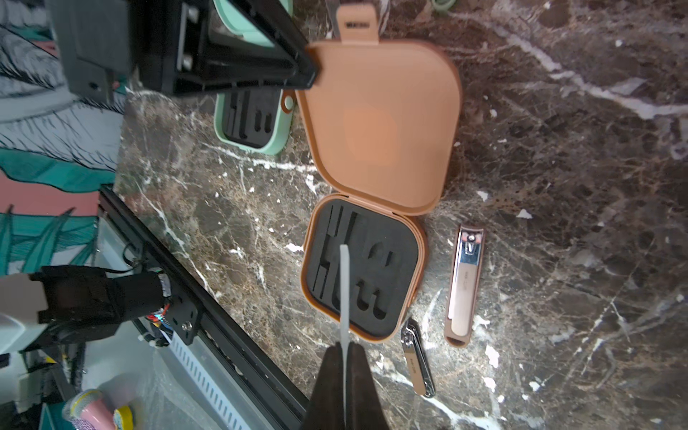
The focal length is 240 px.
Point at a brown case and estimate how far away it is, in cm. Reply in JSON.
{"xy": [381, 105], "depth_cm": 15.8}
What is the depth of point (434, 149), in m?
0.158
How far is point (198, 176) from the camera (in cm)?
35.2
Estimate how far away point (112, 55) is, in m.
0.086
